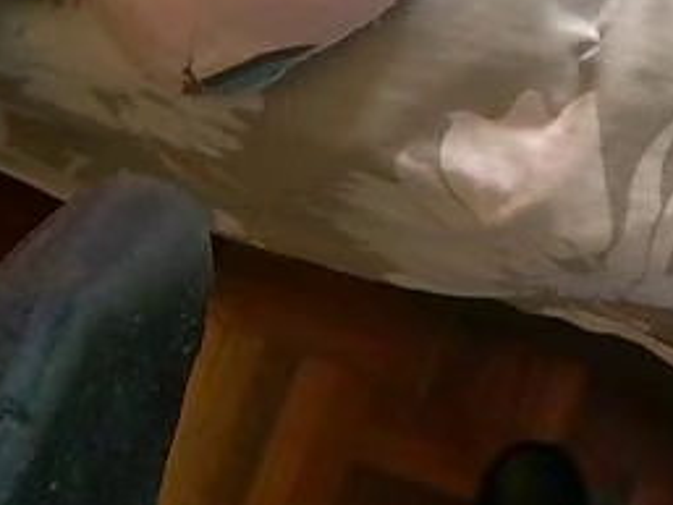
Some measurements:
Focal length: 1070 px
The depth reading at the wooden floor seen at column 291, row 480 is 673 mm.
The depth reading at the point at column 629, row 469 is 644 mm.
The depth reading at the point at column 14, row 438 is 65 mm.
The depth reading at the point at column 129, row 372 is 81 mm.
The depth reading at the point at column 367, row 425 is 668 mm.
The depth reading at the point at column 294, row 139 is 263 mm.
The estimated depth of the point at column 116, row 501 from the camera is 80 mm.
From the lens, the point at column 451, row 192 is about 253 mm away.
